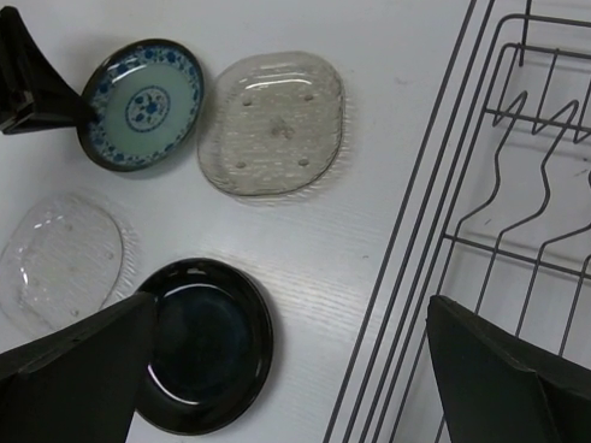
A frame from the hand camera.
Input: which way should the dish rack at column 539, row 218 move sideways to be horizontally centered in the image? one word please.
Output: left
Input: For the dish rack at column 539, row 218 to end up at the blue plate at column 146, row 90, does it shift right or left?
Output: left
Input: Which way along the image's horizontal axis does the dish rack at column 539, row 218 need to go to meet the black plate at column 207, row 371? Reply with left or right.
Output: left
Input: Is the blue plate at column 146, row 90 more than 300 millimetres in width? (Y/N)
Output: N
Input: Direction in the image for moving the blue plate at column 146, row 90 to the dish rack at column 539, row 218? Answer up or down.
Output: down
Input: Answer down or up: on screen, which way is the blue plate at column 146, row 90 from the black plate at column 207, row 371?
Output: up
